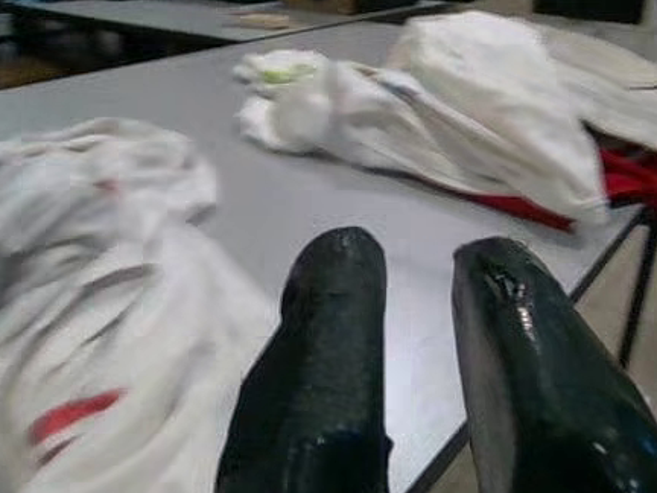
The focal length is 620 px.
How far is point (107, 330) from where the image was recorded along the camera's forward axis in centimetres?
31.1

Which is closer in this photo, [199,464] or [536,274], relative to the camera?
[536,274]

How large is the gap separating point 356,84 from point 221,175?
0.144m

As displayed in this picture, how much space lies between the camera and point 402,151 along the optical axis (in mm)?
520

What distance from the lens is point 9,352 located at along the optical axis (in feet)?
0.994

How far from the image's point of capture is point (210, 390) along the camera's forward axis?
0.269 m

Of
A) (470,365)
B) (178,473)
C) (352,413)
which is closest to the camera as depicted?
(352,413)

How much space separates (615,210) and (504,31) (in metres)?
0.202

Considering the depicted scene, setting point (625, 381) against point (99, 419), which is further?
point (99, 419)

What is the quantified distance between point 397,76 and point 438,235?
19.3 centimetres

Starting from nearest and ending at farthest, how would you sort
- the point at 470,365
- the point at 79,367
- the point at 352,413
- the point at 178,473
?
the point at 352,413
the point at 470,365
the point at 178,473
the point at 79,367

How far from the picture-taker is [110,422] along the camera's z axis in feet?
0.806

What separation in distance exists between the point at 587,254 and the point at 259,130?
332mm

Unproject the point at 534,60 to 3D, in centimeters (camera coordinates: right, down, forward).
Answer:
(17.9, -16.2, 52.0)

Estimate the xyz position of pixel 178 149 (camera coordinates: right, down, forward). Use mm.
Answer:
(-128, -83, 541)

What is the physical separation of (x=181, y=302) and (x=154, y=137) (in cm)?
27.0

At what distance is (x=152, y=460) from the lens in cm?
23.2

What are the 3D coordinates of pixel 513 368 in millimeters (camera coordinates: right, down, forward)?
(20, 13, 66)

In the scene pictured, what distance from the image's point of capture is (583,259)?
413 mm

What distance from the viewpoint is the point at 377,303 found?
7.6cm

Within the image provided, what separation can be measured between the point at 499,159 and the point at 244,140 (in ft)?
0.874

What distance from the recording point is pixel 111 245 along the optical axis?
34.8 centimetres

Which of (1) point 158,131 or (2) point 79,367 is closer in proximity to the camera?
(2) point 79,367
